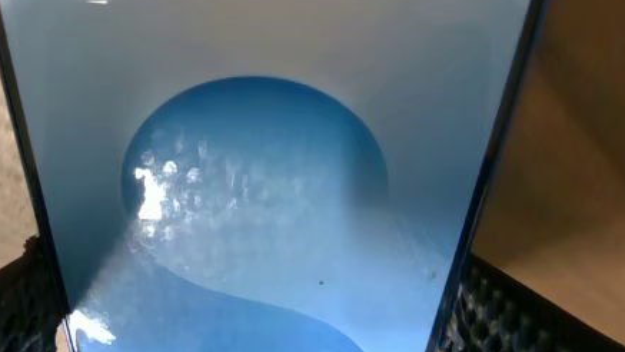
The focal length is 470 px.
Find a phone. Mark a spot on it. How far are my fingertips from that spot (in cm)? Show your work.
Where the fingertips would meet: at (247, 276), depth ≈ 9.5 cm
Phone: at (266, 13), depth ≈ 6.8 cm
Forward = object depth - fingertip depth = 6.8 - 9.5 = -2.7 cm
Right of the fingertips ≈ 0.3 cm
Down from the fingertips ≈ -4.8 cm
Straight-line distance = √(forward² + right² + down²) = √((-2.7)² + 0.3² + (-4.8)²) = 5.5 cm
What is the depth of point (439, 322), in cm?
9.4
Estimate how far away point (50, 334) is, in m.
0.10
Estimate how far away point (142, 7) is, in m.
0.07
